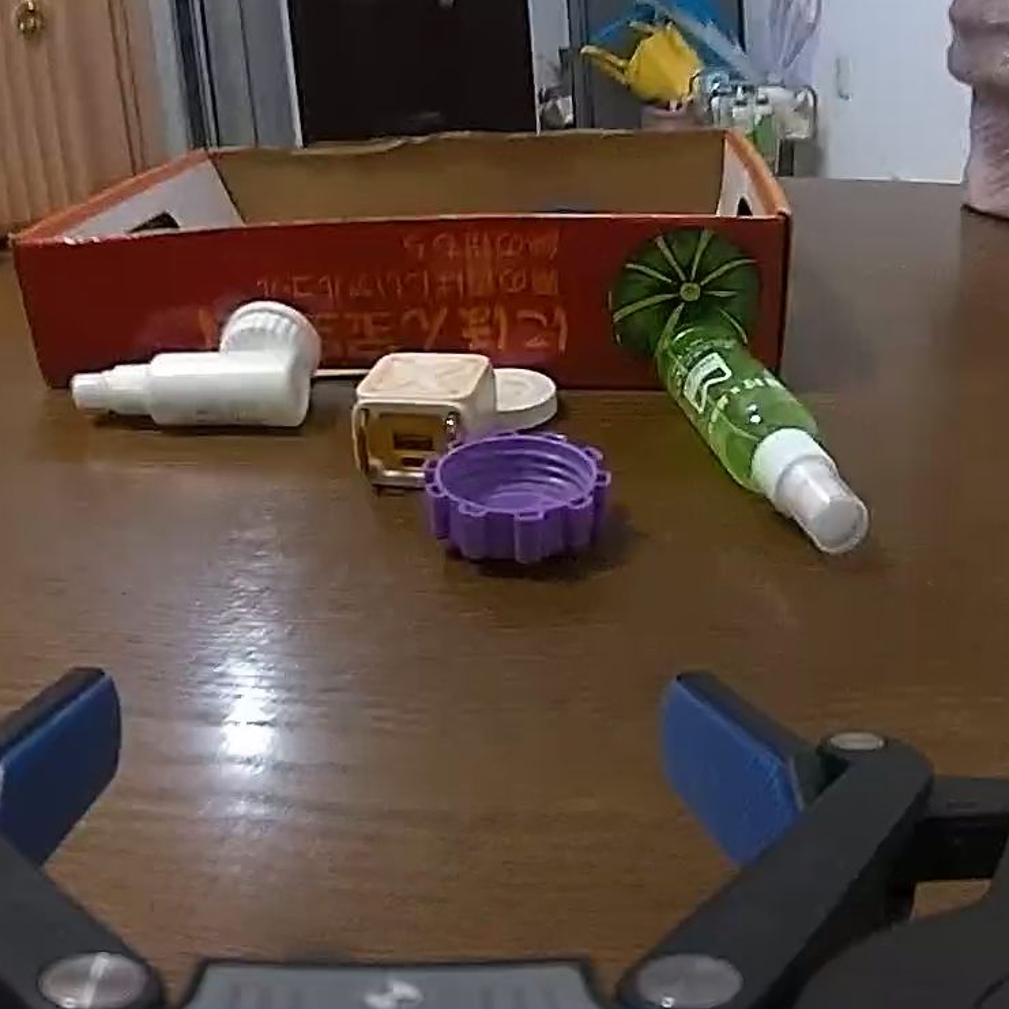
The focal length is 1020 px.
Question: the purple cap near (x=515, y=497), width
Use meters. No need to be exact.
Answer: The purple cap near (x=515, y=497): about 0.05 meters.

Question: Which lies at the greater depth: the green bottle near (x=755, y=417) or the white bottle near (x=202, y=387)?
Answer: Farther: the white bottle

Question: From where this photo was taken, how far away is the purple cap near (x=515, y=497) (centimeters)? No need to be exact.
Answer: Roughly 29 centimeters from the viewpoint.

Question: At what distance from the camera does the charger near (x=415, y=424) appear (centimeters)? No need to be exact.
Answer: About 32 centimeters.

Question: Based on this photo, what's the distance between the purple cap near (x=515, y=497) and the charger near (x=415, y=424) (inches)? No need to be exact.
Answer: Roughly 2 inches.

